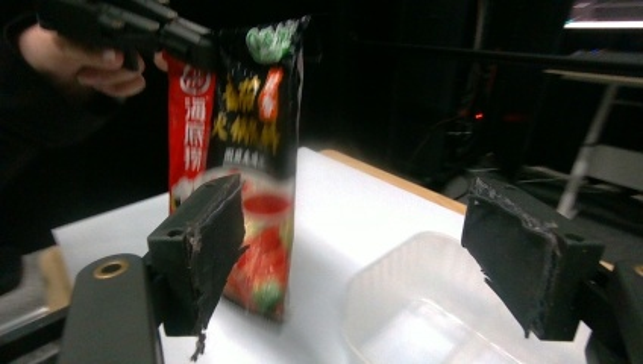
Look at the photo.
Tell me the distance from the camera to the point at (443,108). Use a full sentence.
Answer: The point at (443,108) has a depth from the camera of 164.0 centimeters.
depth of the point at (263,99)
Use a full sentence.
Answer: The point at (263,99) is at a depth of 21.9 centimeters.
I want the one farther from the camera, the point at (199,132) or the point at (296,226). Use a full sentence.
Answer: Of the pair the point at (199,132) and the point at (296,226), the one farther out is the point at (296,226).
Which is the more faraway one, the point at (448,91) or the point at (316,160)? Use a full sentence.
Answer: As for the point at (448,91) and the point at (316,160), the farther away is the point at (448,91).
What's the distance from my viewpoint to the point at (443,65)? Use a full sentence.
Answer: From the lens, the point at (443,65) is about 154.0 centimeters away.
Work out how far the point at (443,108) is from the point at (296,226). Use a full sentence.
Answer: The 3D distance between the point at (443,108) and the point at (296,226) comes to 137.1 centimeters.
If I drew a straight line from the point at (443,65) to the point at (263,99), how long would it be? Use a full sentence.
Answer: A string stretched from the point at (443,65) to the point at (263,99) would measure 154.0 centimeters.
